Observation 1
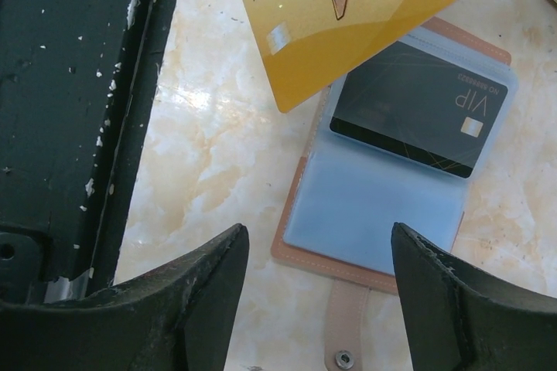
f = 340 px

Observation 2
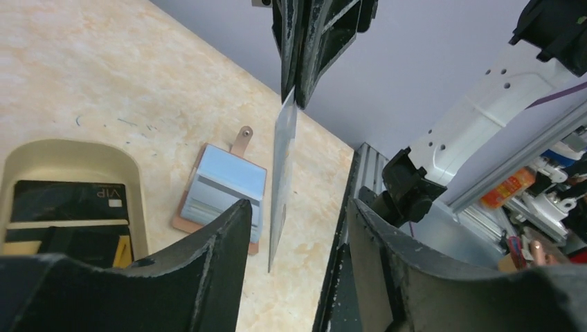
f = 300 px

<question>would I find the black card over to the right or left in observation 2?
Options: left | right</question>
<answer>left</answer>
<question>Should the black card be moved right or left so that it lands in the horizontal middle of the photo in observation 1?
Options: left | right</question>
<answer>left</answer>
